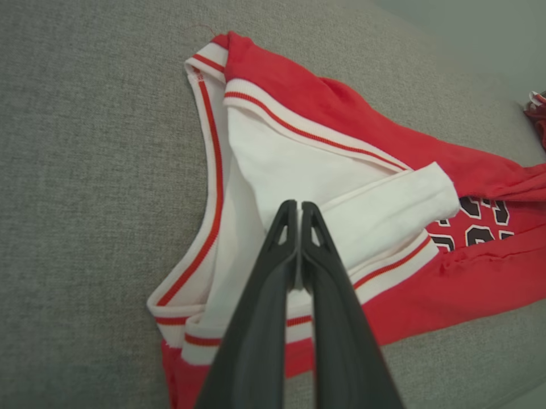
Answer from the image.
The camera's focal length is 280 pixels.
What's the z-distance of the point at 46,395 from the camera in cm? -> 9.8
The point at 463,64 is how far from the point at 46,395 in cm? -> 48.8
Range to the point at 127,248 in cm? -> 11.8
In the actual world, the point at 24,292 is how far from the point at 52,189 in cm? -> 3.9
